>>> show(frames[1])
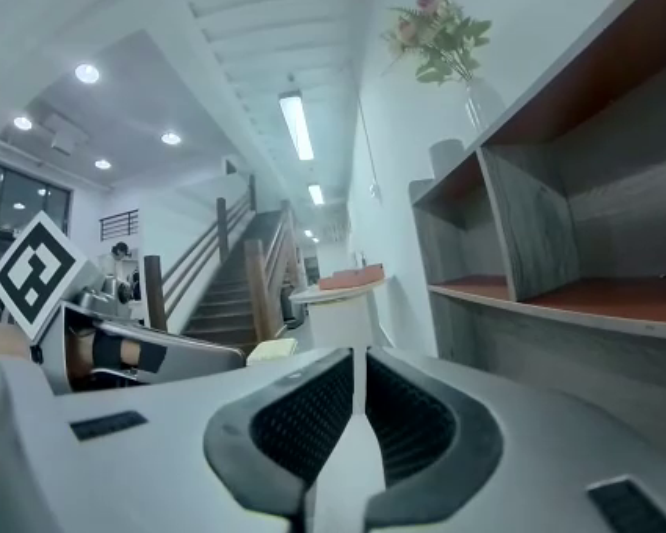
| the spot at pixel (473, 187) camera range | 0.4 metres |
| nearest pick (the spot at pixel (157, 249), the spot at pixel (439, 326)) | The spot at pixel (439, 326) |
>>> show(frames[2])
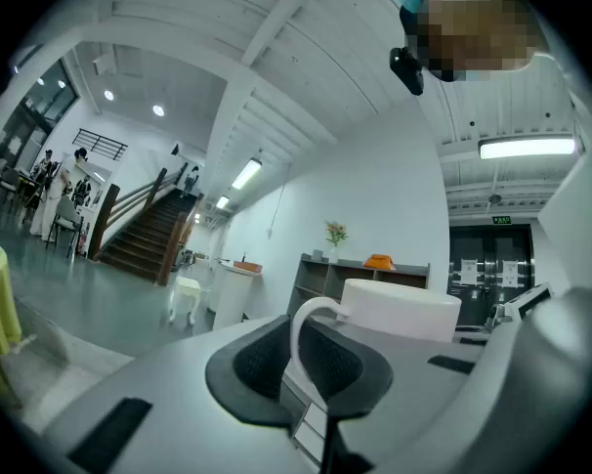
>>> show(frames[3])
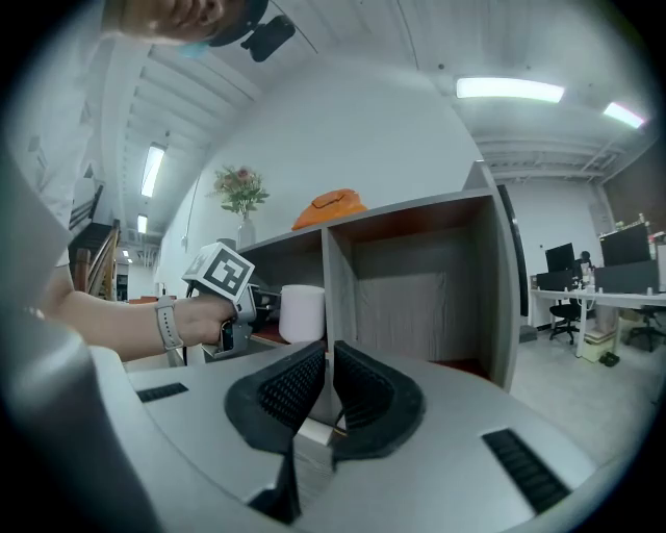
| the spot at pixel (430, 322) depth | 0.3 metres |
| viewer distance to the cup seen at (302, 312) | 0.2 metres |
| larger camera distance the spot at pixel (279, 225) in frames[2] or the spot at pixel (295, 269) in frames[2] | The spot at pixel (279, 225) in frames[2] |
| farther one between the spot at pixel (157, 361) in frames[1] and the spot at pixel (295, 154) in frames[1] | The spot at pixel (295, 154) in frames[1] |
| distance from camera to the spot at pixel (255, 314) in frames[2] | 1.7 metres |
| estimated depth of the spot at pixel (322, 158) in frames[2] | 1.7 metres |
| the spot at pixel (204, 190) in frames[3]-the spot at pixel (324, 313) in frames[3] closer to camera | The spot at pixel (324, 313) in frames[3] |
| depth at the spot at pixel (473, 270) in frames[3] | 0.2 metres |
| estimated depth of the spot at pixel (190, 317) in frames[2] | 1.3 metres |
